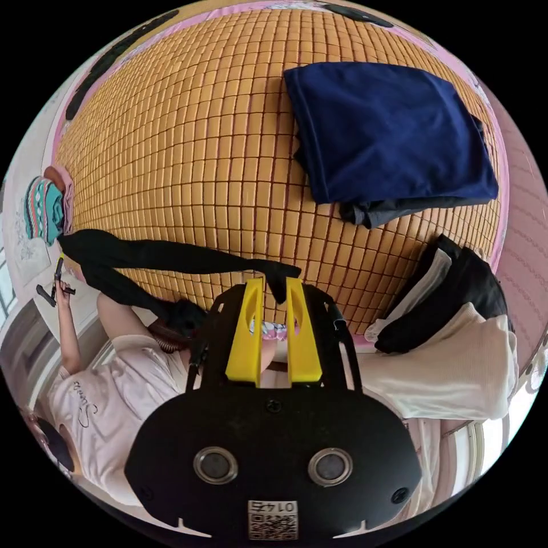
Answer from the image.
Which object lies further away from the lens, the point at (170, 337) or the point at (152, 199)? The point at (170, 337).
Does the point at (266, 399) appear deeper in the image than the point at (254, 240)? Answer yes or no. No.
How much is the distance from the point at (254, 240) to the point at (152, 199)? 9.9 inches.
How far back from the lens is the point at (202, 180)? 9.4 inches.
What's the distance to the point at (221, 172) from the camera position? 9.0 inches.
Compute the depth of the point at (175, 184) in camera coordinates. 9.5 inches.
